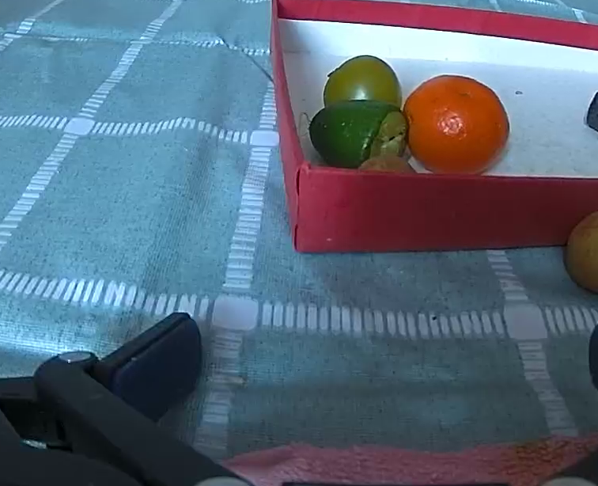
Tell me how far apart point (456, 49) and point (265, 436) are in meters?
0.278

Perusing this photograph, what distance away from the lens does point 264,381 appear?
15.7cm

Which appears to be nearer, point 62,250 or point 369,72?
point 62,250

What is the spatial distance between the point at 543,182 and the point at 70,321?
0.155m

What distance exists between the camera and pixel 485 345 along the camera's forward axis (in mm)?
169

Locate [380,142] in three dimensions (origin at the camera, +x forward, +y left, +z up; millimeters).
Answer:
(217, -30, 38)

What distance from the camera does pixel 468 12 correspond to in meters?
0.333

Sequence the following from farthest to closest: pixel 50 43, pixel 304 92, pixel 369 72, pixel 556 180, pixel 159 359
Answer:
pixel 50 43 → pixel 304 92 → pixel 369 72 → pixel 556 180 → pixel 159 359

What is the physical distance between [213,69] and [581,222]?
8.19 inches

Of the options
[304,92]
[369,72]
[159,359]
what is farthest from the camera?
[304,92]

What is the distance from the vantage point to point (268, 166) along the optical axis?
0.789 feet

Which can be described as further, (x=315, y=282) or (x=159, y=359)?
(x=315, y=282)

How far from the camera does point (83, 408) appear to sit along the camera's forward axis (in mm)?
85

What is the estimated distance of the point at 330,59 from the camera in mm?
326

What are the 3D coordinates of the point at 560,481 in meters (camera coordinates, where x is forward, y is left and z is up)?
(0.062, -0.030, -0.030)

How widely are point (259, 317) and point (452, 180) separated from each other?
73 millimetres

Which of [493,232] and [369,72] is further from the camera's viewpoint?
[369,72]

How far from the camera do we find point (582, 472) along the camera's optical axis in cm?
6.3

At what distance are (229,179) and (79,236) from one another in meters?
0.065

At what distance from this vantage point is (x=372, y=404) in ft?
0.499

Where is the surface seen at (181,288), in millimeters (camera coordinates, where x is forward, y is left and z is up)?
(182, 37, -14)

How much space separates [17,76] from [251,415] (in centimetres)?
24.2

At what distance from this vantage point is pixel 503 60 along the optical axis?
0.343 m
